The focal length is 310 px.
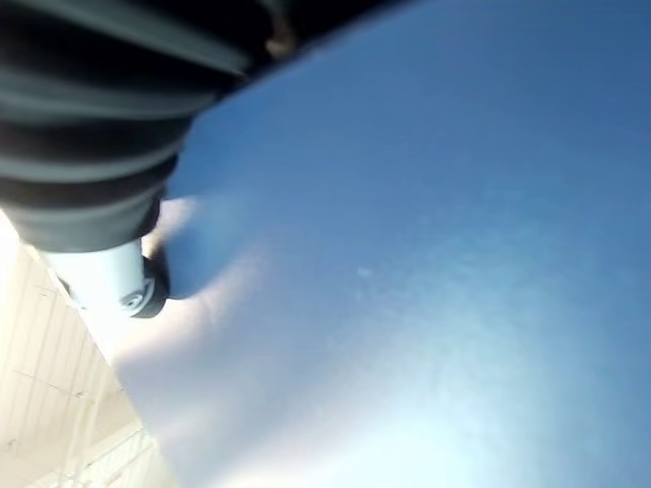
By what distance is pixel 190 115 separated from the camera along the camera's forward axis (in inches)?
2.64

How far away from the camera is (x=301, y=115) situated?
6.7cm

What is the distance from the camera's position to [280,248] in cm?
8.2

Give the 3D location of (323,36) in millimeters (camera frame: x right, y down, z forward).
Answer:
(2, -43, 60)

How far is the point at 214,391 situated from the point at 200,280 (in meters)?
0.05

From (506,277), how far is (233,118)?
0.263 ft

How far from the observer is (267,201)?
0.08 metres

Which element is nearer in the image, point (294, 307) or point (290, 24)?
point (290, 24)

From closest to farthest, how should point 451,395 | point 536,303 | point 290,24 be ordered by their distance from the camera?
point 290,24, point 536,303, point 451,395

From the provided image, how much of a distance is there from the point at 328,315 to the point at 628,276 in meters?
0.07

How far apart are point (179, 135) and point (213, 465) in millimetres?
140

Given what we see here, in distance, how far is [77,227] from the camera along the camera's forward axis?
7.1 cm

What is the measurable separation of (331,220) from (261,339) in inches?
1.87

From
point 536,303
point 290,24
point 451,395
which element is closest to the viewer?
point 290,24

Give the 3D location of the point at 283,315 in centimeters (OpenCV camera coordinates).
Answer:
(-1.0, 1.8, 9.1)

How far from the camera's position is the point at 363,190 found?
2.68 inches

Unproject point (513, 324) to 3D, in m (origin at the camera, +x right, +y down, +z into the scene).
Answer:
(0.055, 0.020, 0.087)

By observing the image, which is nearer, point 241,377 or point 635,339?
point 635,339

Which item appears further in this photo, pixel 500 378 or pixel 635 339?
pixel 500 378

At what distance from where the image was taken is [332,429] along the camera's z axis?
99 millimetres

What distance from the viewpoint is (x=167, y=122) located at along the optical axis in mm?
64

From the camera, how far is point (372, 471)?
102 millimetres

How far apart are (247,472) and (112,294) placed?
0.09m
